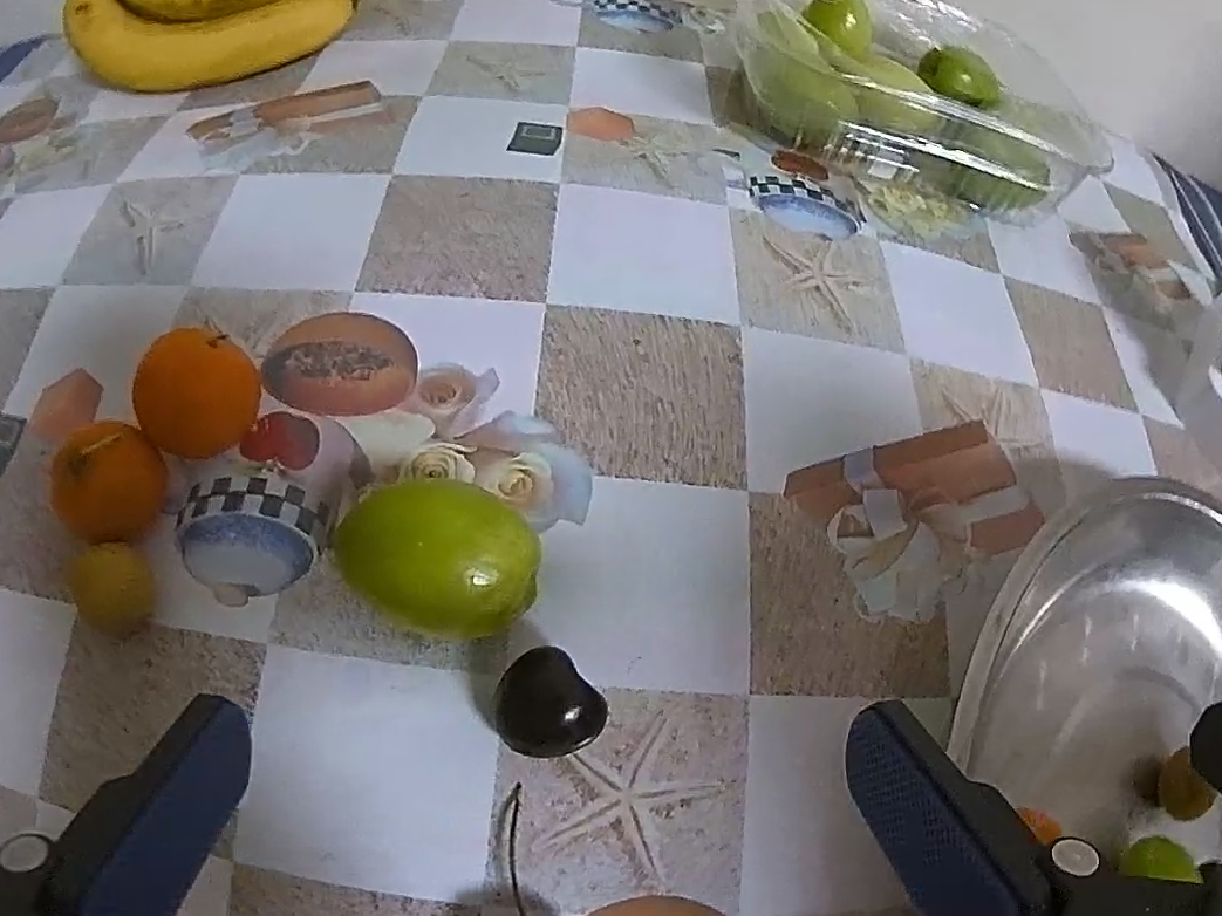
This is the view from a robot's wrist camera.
Q1. Can you estimate how wide the green fruit at pixel (439,556) actually is?
A: 3.4 cm
B: 4.8 cm
A1. B

Q2. How far does the green fruit at pixel (439,556) sit from the small yellow fruit at pixel (111,586)?
A: 9.5 cm
B: 4.5 cm
C: 2.1 cm
A2. A

